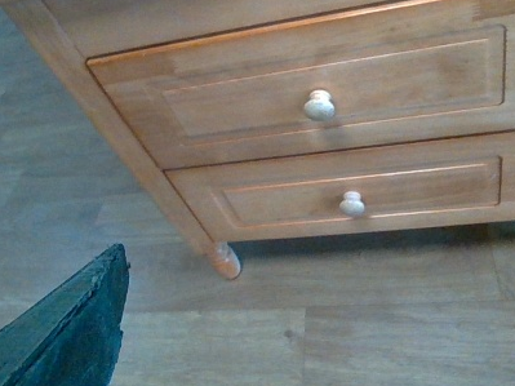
How far forward must the end effector still travel before its fingertips draw even with the drawer at (457, 63)? Answer: 29.7 cm
For alignment with the dresser at (325, 31), would you move the gripper left or right? Answer: Right
Should the TCP slide left or right to align with the drawer at (457, 63)? Answer: Right
What's the fingertip-to-target distance if the target is the round knob at (319, 109)? Answer: 32.2 cm
